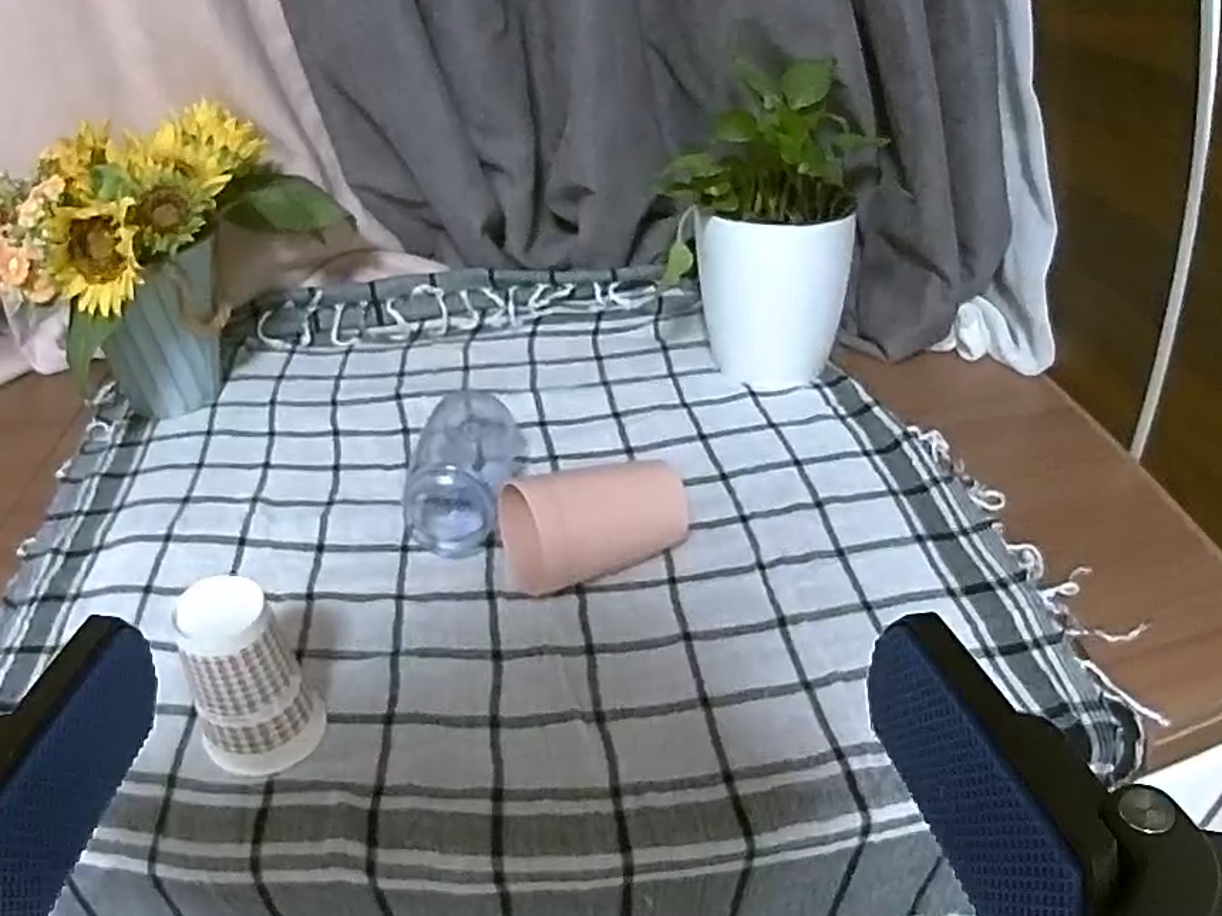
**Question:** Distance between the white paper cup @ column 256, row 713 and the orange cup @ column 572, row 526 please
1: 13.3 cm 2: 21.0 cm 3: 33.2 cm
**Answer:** 2

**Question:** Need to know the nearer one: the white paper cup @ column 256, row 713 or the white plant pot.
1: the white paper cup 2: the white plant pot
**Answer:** 1

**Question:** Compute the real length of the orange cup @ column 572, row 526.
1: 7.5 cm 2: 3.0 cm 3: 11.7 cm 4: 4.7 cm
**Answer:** 3

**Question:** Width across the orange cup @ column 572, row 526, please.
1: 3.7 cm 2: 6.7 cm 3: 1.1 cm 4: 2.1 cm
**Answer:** 2

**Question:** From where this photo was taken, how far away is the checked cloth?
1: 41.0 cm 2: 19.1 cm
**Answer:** 1

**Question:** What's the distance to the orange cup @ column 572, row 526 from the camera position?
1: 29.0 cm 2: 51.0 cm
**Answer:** 2

